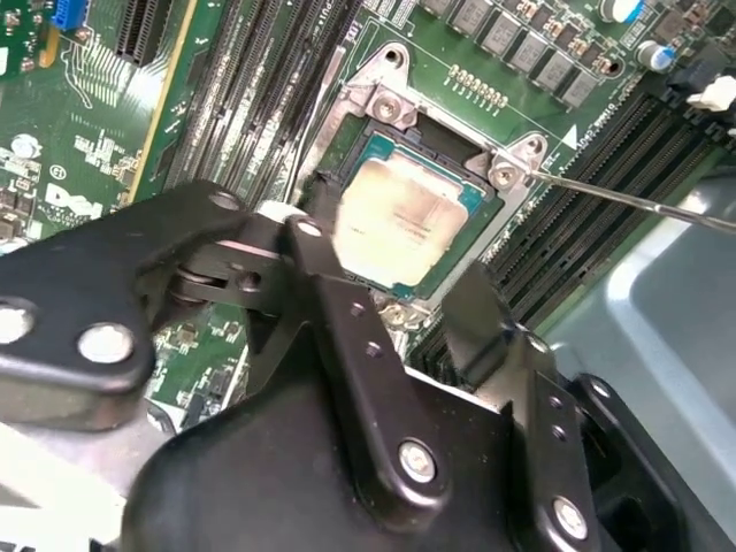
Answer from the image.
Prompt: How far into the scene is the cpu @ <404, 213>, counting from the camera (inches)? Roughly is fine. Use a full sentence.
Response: Seen from the camera, the cpu @ <404, 213> lies at a depth of 6 in.

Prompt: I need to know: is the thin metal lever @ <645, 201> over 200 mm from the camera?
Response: No

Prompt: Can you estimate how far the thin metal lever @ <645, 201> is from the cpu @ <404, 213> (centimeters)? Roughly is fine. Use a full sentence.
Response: The actual distance between the cpu @ <404, 213> and the thin metal lever @ <645, 201> is close to 7 cm.

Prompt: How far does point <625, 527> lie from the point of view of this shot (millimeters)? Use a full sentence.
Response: Point <625, 527> lies at roughly 92 mm from the camera.

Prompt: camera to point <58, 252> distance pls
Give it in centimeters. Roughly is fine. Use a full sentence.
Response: From where the picture was taken, point <58, 252> is about 7 cm away.

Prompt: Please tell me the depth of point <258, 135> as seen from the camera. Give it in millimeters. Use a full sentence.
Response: Seen from the camera, point <258, 135> lies at a depth of 149 mm.

